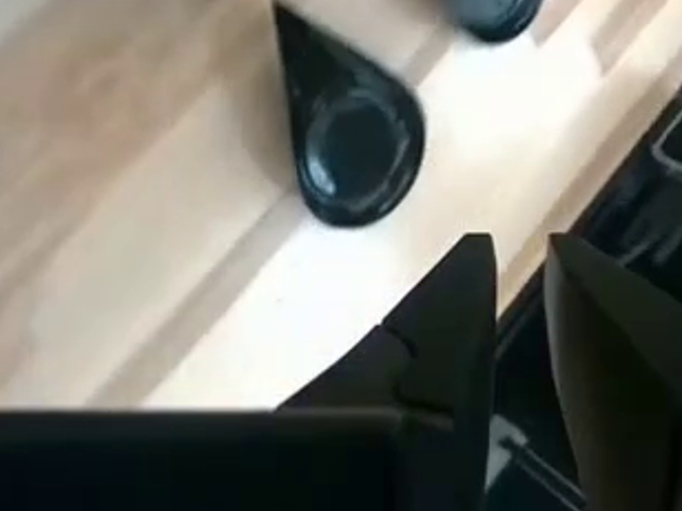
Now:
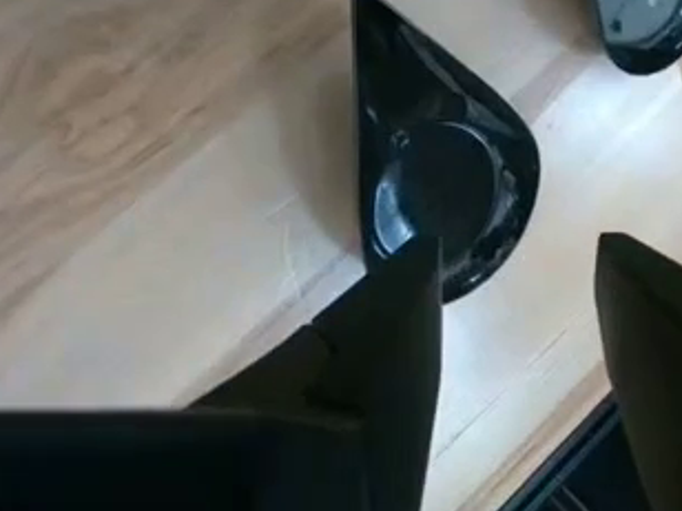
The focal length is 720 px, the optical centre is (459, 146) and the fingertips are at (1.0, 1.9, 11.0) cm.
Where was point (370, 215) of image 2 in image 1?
[303, 158]
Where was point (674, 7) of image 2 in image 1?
out of view
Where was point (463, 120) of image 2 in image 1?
[365, 88]
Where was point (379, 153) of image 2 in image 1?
[305, 117]
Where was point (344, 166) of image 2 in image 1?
[280, 128]
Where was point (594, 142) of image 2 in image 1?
[469, 93]
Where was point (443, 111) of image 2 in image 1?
[349, 83]
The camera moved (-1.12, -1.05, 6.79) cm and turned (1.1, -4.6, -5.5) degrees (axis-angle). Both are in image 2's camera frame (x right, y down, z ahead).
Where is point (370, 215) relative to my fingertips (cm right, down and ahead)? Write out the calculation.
Same point in image 1: (303, 158)
Lens distortion: small
Corrected for the turn = (303, 158) rotated by (-1.1, 4.6, 5.5) degrees = (361, 159)
Disparity in y = 159 − 215 = -56 px
Pixels from centre = 159 − 146 = 13 px
Depth = (focal length × move down − pixels from centre × move ahead) / disparity = (720 × (-1.05) − 13 × 6.79) / (-56) = (-756 − 88.27) / (-56) = -844.27 / (-56) = 15.1 cm
Right of the camera = (x − centre x) × depth / focal length = (370 − 459) × 15.1 / 720 = -1.9 cm
Down from the camera = (y − centre y) × depth / focal length = (215 − 146) × 15.1 / 720 = 1.4 cm
From the fingertips = (right, down, depth) − fingertips = (-1.9, 1.4, 15.1) − (1.0, 1.9, 11.0) = (-2.9, -0.5, 4.1) cm
Is that point where the fingertips would close? no
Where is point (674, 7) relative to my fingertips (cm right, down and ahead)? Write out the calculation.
Same point in image 1: out of view, so can't triangulate
Estimated depth ≈ 18.7 cm
Right of the camera = (x − centre x) × depth / focal length = (674 − 459) × 18.7 / 720 = 5.6 cm
Down from the camera = (y − centre y) × depth / focal length = (7 − 146) × 18.7 / 720 = -3.6 cm
From the fingertips = (right, down, depth) − fingertips = (5.6, -3.6, 18.7) − (1.0, 1.9, 11.0) = (4.6, -5.5, 7.7) cm
Is that point where the fingertips would close? no
